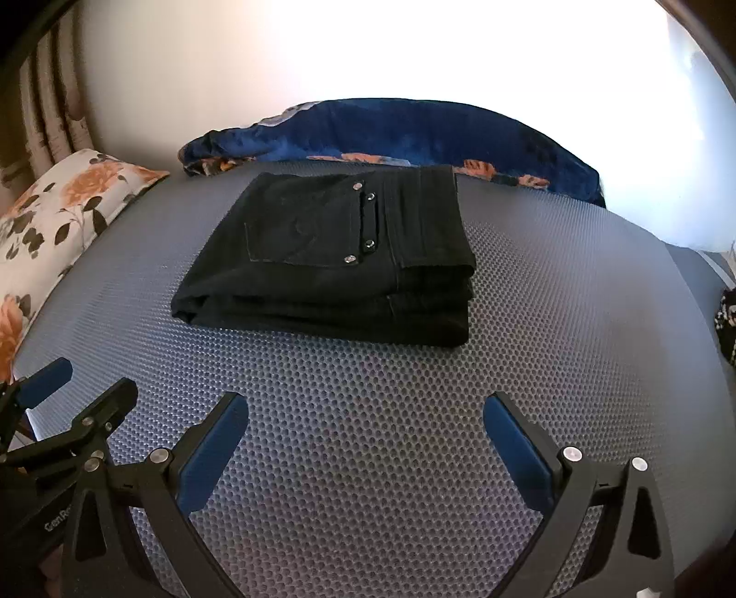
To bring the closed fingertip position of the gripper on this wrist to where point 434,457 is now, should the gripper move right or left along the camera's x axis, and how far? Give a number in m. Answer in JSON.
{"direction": "right", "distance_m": 0.042}

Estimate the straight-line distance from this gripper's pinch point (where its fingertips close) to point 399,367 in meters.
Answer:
0.07

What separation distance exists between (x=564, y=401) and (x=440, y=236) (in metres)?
0.17

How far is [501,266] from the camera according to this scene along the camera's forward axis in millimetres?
263

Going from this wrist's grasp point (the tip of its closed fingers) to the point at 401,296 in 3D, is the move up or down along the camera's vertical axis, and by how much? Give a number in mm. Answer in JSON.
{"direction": "up", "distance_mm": 47}

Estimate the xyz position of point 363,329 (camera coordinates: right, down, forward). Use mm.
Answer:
(-1, 13, 207)

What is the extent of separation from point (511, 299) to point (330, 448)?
7.72 inches

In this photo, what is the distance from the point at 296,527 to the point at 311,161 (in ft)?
1.59

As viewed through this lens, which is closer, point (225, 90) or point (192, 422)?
point (192, 422)

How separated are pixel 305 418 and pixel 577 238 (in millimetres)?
387

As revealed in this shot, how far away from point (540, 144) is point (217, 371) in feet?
1.66

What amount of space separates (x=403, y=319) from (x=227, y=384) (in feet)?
0.47

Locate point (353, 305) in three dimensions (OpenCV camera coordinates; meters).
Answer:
(-0.008, -0.004, 0.203)

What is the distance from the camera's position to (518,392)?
0.18m

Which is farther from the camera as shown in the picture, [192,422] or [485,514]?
[192,422]

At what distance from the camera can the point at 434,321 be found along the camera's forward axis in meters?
0.20

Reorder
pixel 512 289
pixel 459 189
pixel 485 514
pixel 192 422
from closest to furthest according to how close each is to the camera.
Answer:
pixel 485 514
pixel 192 422
pixel 512 289
pixel 459 189

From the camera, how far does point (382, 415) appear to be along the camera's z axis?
0.589 feet

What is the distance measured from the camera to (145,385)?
0.19m

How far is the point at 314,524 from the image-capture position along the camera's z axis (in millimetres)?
134

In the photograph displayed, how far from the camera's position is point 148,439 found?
16.3 centimetres

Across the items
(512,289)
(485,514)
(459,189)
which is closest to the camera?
(485,514)

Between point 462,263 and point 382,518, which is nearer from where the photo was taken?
point 382,518

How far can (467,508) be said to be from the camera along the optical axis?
13.7 cm

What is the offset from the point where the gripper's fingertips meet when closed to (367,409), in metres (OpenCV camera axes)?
(0.001, 0.029, 0.054)

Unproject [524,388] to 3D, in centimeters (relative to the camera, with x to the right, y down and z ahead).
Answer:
(11.8, 5.7, 18.2)

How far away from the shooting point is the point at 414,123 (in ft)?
1.12
